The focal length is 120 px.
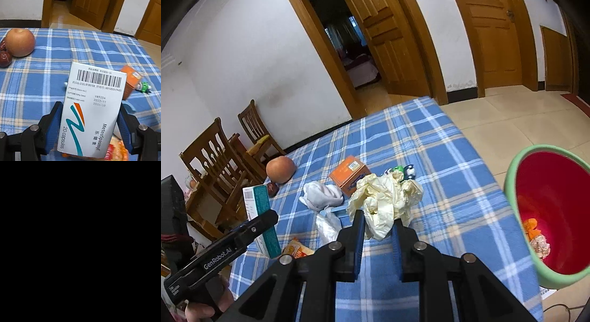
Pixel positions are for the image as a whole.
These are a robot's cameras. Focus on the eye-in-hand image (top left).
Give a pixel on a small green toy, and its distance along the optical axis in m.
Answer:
(145, 87), 0.249 m

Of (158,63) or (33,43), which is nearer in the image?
(33,43)

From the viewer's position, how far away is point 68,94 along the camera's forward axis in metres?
0.100

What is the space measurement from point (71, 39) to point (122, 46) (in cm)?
17.2

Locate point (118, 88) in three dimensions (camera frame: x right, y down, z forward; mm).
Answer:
(32, 7, 98)

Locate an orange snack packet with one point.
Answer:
(111, 156)

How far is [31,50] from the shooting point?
0.265 meters

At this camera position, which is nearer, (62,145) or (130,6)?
(62,145)

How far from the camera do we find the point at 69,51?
0.307 meters

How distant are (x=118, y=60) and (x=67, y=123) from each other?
0.877ft

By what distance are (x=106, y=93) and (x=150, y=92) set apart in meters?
0.209

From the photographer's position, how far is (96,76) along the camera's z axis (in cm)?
9.8

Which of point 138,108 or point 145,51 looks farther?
point 145,51

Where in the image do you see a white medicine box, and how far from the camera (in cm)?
(95, 108), 9.9 cm

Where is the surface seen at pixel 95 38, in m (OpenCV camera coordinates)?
(0.049, -0.139, 0.381)

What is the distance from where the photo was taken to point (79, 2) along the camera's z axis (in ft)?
5.941

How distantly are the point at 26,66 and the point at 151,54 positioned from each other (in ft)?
6.084

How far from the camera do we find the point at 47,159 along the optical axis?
141 mm

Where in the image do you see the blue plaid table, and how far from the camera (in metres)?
[13,92], 0.200 metres

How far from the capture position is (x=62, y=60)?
0.280 metres

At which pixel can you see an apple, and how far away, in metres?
(20, 42), 0.230 metres

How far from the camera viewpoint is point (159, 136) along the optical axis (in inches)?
2.53
